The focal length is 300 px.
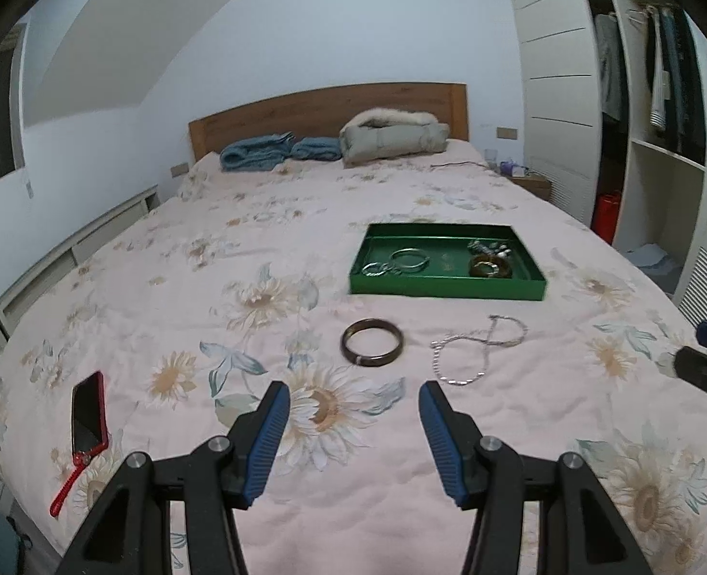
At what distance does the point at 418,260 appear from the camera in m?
0.516

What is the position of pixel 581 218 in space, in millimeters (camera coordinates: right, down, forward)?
(1282, -416, 1275)

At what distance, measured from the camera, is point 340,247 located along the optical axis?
1.896 feet

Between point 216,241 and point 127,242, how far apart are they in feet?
1.899

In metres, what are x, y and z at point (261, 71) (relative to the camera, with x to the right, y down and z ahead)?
(-0.600, -1.431, 1.496)

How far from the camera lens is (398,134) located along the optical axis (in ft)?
4.257

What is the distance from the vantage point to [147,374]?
32.1cm

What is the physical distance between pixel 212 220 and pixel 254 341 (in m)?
0.725

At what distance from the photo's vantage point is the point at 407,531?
0.166 metres

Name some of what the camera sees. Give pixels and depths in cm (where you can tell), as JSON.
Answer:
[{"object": "dark brown bangle", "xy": [372, 348]}, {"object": "floral bedspread", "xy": [167, 291], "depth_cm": 51.7}, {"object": "beaded silver necklace", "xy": [474, 350]}]

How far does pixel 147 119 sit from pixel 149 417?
7.798 ft

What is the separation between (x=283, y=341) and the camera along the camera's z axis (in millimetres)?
360

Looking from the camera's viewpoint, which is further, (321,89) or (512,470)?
(321,89)

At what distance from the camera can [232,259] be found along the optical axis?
600 mm

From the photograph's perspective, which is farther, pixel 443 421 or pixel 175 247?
pixel 175 247

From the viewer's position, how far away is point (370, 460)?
223 mm

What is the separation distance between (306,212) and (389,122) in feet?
2.973

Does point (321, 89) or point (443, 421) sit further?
point (321, 89)
